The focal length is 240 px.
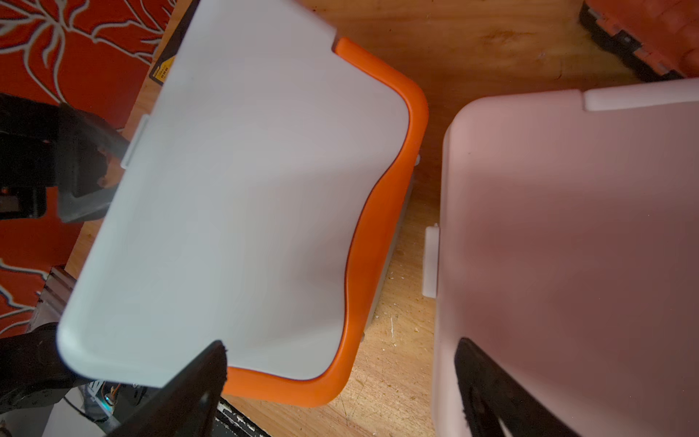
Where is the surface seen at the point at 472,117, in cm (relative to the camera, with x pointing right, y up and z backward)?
(8.6, 6.0, -16.3)

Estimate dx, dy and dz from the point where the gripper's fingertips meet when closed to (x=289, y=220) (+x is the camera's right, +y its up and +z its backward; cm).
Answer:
(-3.0, 4.7, -4.4)

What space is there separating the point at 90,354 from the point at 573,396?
9.10 inches

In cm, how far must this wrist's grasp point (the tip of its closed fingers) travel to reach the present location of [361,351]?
23.4

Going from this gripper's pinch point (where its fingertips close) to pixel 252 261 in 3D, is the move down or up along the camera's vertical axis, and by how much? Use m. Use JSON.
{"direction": "up", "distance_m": 0.026}

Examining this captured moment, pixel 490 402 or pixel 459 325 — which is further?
pixel 459 325

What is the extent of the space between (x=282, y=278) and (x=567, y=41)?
1.364 feet

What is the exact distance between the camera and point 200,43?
138 mm

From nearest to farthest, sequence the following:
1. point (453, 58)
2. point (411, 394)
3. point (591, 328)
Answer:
point (591, 328) < point (411, 394) < point (453, 58)

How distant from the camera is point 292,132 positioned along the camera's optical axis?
141mm

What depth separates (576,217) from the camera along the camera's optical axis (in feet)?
0.434

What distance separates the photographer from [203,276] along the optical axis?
12.7 centimetres

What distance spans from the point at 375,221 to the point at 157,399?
12.2cm

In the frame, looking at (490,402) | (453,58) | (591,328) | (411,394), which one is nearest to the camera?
(490,402)

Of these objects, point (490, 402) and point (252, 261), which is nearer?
point (490, 402)

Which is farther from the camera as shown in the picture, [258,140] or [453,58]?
[453,58]

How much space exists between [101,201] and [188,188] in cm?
7.3

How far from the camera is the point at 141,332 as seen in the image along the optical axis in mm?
120

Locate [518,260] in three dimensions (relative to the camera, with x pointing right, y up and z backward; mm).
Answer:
(99, -25, -138)

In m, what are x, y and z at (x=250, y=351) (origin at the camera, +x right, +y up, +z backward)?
(-0.051, -0.071, -0.135)

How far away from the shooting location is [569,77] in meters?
0.288

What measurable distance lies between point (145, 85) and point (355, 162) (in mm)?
723

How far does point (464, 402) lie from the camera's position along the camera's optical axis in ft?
0.292

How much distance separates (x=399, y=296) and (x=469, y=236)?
0.171 meters

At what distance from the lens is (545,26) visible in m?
0.310

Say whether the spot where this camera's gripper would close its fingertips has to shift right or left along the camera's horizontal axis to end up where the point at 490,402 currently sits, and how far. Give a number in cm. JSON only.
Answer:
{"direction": "right", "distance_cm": 4.5}

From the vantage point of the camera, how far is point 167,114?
0.131m
